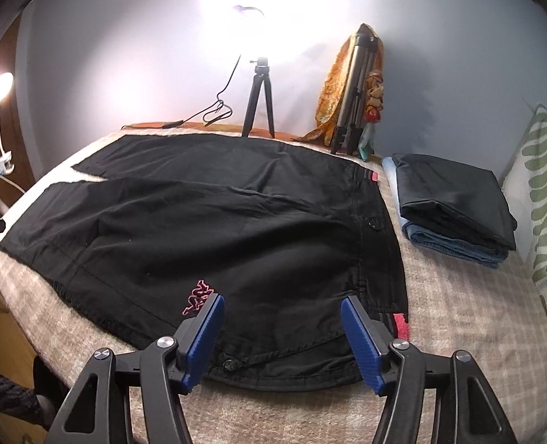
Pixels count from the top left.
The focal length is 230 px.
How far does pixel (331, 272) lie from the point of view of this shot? 22.7 centimeters
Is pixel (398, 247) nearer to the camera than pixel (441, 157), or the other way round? pixel (398, 247)
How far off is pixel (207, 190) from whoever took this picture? 29.9 centimeters
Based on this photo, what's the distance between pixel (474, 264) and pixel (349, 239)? 24.5 centimeters
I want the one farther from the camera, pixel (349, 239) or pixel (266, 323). pixel (349, 239)
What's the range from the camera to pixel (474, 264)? 26.8 centimeters
